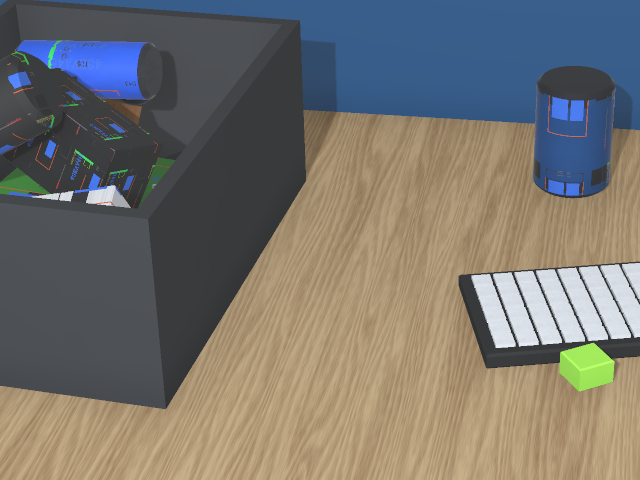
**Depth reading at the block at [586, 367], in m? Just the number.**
1.23

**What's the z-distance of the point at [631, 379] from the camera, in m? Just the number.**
1.26

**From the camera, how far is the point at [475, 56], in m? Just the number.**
1.65

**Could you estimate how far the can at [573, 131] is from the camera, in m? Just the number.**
1.49

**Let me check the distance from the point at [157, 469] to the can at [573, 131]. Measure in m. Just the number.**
0.55

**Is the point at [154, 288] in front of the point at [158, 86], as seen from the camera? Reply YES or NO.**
YES

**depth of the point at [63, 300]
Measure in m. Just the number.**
1.21

